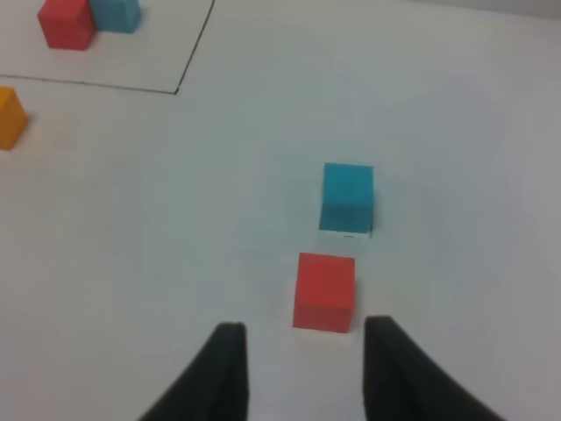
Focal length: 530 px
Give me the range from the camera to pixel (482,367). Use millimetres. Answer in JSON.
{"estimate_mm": 100}

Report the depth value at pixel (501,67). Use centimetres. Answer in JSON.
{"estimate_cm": 56.4}

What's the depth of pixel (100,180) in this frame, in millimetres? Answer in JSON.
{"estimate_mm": 452}

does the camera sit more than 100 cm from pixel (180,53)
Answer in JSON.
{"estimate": false}

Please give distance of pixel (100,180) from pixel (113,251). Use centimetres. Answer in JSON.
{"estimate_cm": 7.7}

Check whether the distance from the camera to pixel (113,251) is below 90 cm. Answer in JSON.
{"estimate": true}

